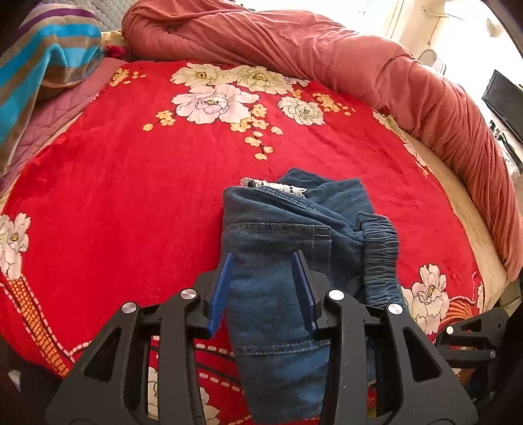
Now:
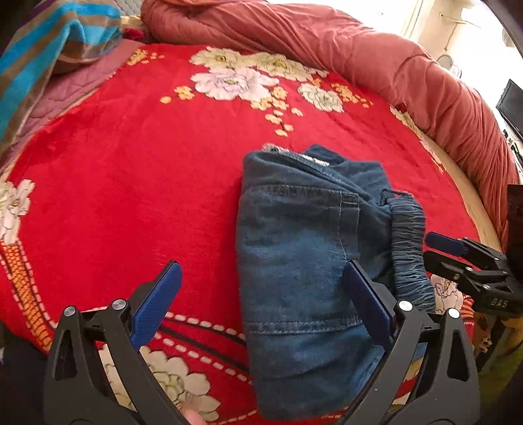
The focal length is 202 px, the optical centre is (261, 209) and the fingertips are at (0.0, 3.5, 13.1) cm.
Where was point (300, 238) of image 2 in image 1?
[277, 271]
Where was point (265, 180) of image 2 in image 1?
[243, 218]
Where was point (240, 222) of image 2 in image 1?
[223, 258]
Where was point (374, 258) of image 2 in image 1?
[347, 284]
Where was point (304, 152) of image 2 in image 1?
[282, 179]
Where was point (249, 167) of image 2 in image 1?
[228, 204]
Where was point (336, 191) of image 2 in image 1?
[309, 225]
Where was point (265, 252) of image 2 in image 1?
[245, 285]
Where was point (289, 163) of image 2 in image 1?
[265, 198]
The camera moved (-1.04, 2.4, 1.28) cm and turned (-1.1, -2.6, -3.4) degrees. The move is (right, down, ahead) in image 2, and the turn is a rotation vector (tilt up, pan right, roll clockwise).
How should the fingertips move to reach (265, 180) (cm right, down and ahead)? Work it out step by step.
Match in image 1: (243, 218)
Lens distortion: small
With the camera's turn undone = (243, 218) rotated by (1.1, 2.6, 3.4) degrees = (252, 213)
Parallax in y = 213 - 180 = 33 px
Pixels from centre = 213 - 209 = 4 px
Depth = (focal length · move down - pixels from centre · move ahead) / parallax = (202 · 2.4 - 4 · 1.28) / 33 = (484.8 - 5.12) / 33 = 479.68 / 33 = 14.5 cm
Right of the camera = (x - centre x) · depth / focal length = (265 - 261) · 14.5 / 202 = 0.3 cm
Down from the camera = (y - centre y) · depth / focal length = (180 - 209) · 14.5 / 202 = -2.1 cm
From the fingertips = (right, down, depth) - fingertips = (0.3, -2.1, 14.5) - (0.0, 3.5, 13.1) = (0.3, -5.6, 1.4) cm
Between the fingers? no
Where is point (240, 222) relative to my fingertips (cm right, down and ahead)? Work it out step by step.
Match in image 1: (223, 258)
Lens distortion: small
With the camera's turn undone = (223, 258) rotated by (1.1, 2.6, 3.4) degrees = (230, 252)
Parallax in y = 252 - 222 = 30 px
Pixels from centre = 252 - 209 = 43 px
Depth = (focal length · move down - pixels from centre · move ahead) / parallax = (202 · 2.4 - 43 · 1.28) / 30 = (484.8 - 55.04) / 30 = 429.76 / 30 = 14.3 cm
Right of the camera = (x - centre x) · depth / focal length = (240 - 261) · 14.3 / 202 = -1.5 cm
Down from the camera = (y - centre y) · depth / focal length = (222 - 209) · 14.3 / 202 = 0.9 cm
From the fingertips = (right, down, depth) - fingertips = (-1.5, 0.9, 14.3) - (0.0, 3.5, 13.1) = (-1.5, -2.6, 1.2) cm
Between the fingers? no
